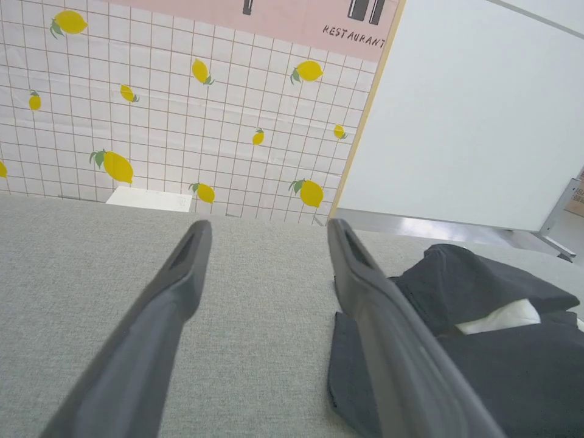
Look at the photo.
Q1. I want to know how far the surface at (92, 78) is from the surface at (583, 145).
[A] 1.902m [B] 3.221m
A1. A

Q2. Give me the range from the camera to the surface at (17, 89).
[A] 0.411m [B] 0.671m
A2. B

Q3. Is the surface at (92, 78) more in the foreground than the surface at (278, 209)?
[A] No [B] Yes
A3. B

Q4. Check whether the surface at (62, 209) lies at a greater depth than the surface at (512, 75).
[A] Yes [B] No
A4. B

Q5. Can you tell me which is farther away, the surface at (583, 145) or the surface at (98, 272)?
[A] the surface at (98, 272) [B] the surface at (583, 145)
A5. B

